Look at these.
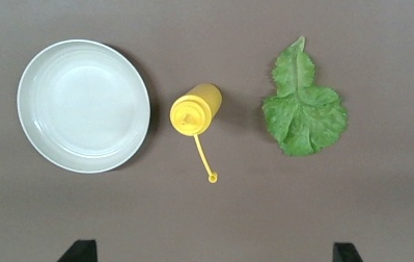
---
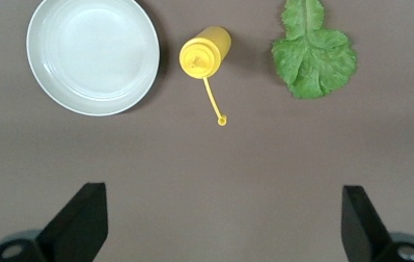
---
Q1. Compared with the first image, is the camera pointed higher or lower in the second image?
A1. lower

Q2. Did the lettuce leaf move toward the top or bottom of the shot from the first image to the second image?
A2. top

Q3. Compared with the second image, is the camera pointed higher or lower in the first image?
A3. higher

